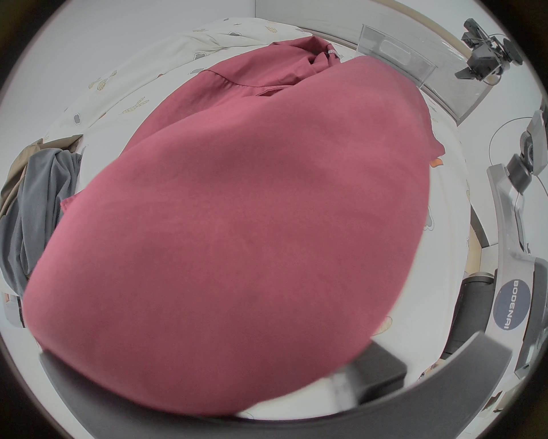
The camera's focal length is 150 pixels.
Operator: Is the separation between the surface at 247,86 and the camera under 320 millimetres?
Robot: yep
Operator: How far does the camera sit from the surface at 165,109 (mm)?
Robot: 114 millimetres
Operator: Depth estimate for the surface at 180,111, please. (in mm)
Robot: 121 millimetres
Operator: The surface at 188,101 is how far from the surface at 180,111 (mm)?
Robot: 14 millimetres
